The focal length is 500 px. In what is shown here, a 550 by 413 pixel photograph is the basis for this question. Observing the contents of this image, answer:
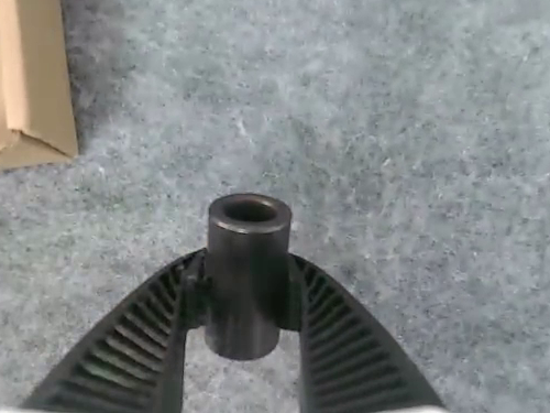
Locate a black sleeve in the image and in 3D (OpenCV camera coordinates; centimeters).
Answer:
(248, 253), at (-0.6, 1.1, 11.2)

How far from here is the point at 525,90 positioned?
15.9 centimetres

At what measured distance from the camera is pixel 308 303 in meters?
0.113

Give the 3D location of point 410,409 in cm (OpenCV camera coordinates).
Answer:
(2.2, 3.3, 8.3)

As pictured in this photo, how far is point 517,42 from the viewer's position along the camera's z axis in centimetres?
15.9

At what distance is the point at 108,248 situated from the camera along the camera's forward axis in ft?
0.525

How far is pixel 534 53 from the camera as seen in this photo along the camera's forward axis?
6.28 inches

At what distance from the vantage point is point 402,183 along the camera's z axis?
6.26 inches

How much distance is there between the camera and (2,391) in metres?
0.160

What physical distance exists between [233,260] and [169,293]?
17 millimetres

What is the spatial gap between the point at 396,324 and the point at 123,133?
106 millimetres

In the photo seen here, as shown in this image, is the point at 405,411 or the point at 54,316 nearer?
the point at 405,411

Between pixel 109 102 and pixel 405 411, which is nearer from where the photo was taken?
pixel 405 411

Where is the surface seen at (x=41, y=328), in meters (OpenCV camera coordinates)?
(-0.075, 0.039, 0.160)

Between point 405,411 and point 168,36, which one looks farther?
point 168,36

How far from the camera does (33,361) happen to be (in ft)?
0.525

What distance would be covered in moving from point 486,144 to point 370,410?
0.105 m

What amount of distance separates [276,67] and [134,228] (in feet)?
0.227

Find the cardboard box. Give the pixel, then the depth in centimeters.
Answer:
[26,66], 12.3 centimeters
